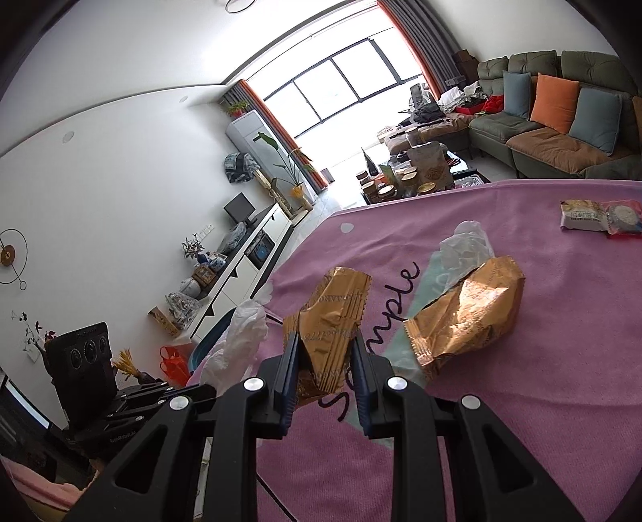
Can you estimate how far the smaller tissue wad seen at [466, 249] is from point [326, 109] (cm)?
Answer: Approximately 507.1 centimetres.
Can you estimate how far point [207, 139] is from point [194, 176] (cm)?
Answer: Approximately 75.8 centimetres.
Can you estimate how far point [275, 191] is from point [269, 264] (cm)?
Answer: Approximately 126.4 centimetres.
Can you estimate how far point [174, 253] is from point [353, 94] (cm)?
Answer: Approximately 421.5 centimetres.
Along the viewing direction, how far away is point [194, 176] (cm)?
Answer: Depth: 235.9 centimetres.
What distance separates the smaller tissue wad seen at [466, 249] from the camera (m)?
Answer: It's roughly 0.187 metres from the lens.
